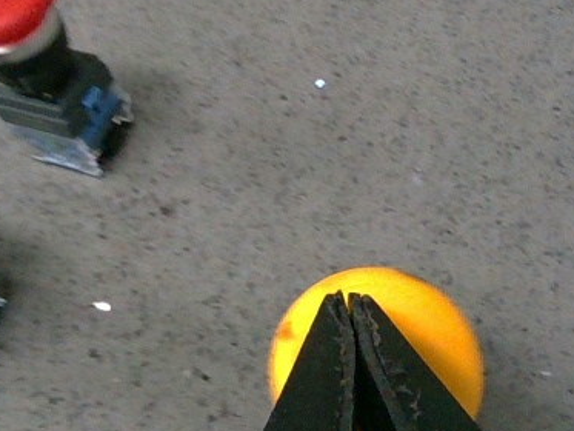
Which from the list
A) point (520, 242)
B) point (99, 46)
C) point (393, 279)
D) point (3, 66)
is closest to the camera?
point (393, 279)

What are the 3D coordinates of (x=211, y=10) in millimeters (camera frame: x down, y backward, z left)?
(-93, -270, 34)

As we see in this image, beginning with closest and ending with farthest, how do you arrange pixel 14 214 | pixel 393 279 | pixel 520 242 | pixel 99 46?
pixel 393 279, pixel 520 242, pixel 14 214, pixel 99 46

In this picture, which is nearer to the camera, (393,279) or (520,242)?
(393,279)

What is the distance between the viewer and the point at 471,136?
0.227 m

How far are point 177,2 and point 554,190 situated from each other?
0.179m

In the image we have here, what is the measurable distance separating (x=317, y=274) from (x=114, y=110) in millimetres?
97

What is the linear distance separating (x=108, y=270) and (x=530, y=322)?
13.8cm

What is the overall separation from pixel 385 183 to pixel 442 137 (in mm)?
30

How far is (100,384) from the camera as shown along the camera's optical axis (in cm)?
19.3

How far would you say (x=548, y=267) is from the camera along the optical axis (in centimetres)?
20.0

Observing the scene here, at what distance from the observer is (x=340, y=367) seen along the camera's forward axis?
0.080 metres

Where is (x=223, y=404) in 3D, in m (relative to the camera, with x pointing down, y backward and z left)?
(0.056, -0.187, 0.019)

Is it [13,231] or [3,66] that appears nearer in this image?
[3,66]

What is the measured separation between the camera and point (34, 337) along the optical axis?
0.660 feet

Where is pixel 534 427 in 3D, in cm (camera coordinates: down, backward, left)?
(6.0, -17.8, -7.0)

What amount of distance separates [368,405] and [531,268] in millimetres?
139

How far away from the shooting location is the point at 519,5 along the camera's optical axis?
257 mm

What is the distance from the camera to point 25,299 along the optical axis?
0.683 ft

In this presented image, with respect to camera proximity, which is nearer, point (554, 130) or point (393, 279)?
point (393, 279)

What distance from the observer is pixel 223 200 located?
0.221 m

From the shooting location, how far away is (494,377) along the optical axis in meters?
0.185
